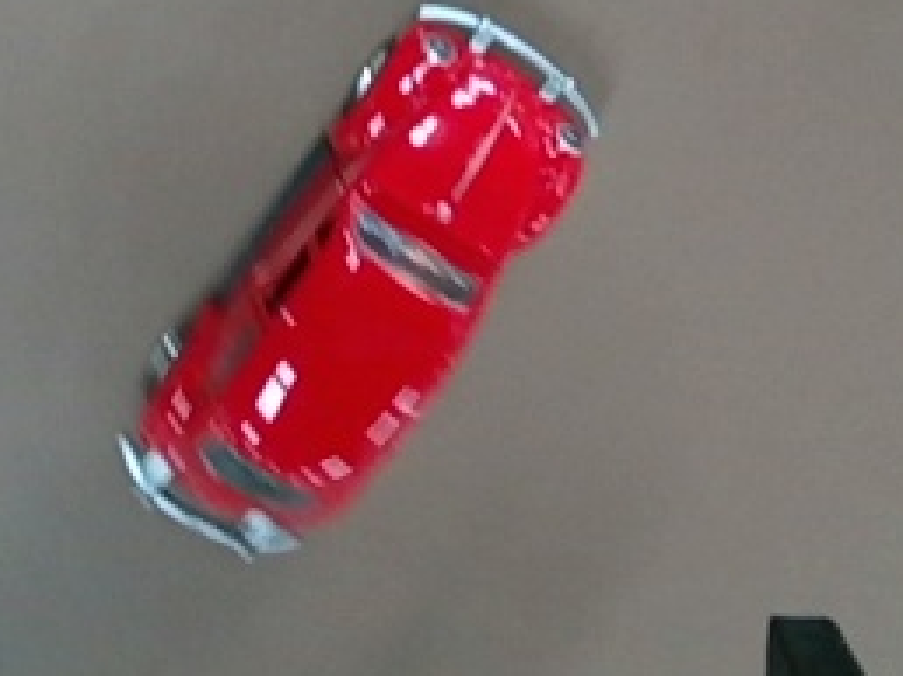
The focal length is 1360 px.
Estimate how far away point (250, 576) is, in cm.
28.6
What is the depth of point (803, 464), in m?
0.302
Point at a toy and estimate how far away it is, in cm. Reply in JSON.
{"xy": [365, 285], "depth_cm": 24.1}
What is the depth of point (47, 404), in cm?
27.0
